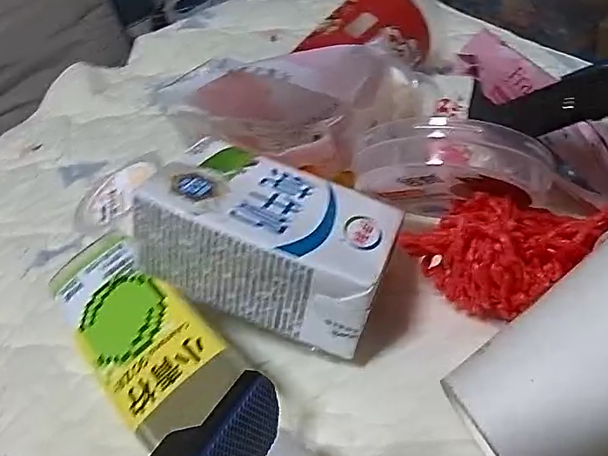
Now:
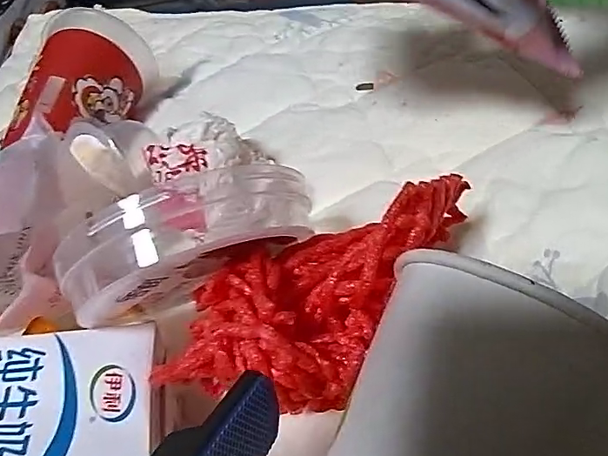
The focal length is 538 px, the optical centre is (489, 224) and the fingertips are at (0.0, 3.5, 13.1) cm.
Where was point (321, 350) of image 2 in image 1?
[527, 270]
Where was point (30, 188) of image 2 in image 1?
[361, 81]
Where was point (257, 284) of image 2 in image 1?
[506, 211]
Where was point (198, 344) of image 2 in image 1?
[446, 230]
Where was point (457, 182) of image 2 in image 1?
out of view
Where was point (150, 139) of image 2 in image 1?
[440, 94]
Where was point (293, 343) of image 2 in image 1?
[516, 253]
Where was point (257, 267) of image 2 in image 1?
[508, 202]
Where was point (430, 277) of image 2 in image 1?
out of view
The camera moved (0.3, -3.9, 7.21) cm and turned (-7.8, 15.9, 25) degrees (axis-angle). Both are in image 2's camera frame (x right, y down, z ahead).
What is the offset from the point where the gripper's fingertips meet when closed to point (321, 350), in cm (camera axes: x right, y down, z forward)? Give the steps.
Same point in image 1: (527, 270)
Lens distortion: small
Without the rotation = (527, 270) rotated by (7.8, -15.9, -25) degrees = (381, 211)
Parallax in y = 211 - 350 = -139 px
Pixels from centre = 211 - 224 = -13 px
Depth = (focal length * move down - pixels from centre * move ahead) / parallax = (538 * (-3.9) - (-13) * 7.21) / (-139) = (-2098.2 - (-93.73)) / (-139) = -2004.47 / (-139) = 14.4 cm
Right of the camera: about -4.8 cm
Down from the camera: about 3.6 cm
From the fingertips = (right, down, depth) - fingertips = (-4.8, 3.6, 14.4) - (0.0, 3.5, 13.1) = (-4.8, 0.1, 1.3) cm
Between the fingers? maybe
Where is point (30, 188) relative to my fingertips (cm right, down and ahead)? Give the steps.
Same point in image 1: (361, 81)
Lens distortion: noticeable, but triangulation still works here
Without the rotation = (361, 81) rotated by (7.8, -15.9, -25) degrees = (104, 93)
Parallax in y = 93 - 188 = -95 px
Pixels from centre = 93 - 224 = -131 px
Depth = (focal length * move down - pixels from centre * move ahead) / parallax = (538 * (-3.9) - (-131) * 7.21) / (-95) = (-2098.2 - (-944.51)) / (-95) = -1153.69 / (-95) = 12.1 cm
Right of the camera: about -14.3 cm
Down from the camera: about -1.1 cm
From the fingertips = (right, down, depth) - fingertips = (-14.3, -1.1, 12.1) - (0.0, 3.5, 13.1) = (-14.3, -4.6, -1.0) cm
Between the fingers? no
